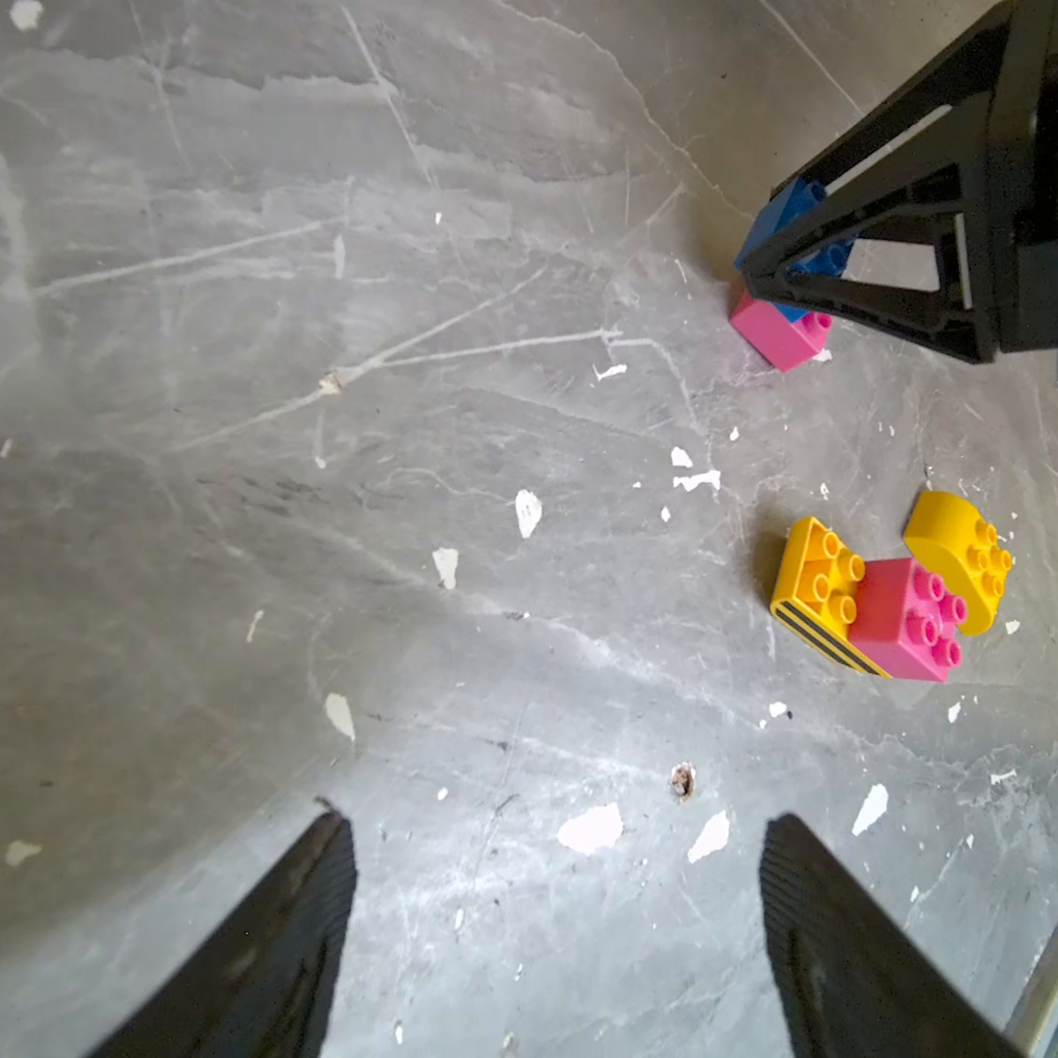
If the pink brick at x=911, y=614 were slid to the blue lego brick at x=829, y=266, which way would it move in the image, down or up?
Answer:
up
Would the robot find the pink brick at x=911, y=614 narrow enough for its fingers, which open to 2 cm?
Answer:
nope
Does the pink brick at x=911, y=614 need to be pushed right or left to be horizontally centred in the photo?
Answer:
left
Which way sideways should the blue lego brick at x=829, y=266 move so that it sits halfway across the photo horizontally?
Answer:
left
